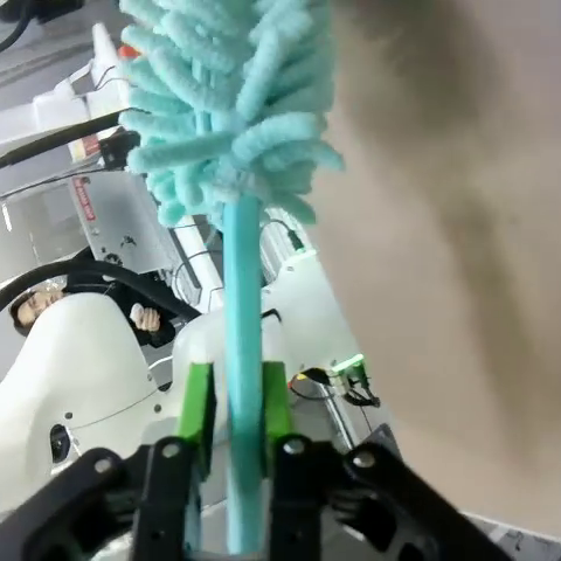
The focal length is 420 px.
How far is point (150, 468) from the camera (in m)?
0.097
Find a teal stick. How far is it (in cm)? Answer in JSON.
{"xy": [240, 292], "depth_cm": 11.5}
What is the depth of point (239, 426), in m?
0.121
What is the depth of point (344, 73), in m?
0.208
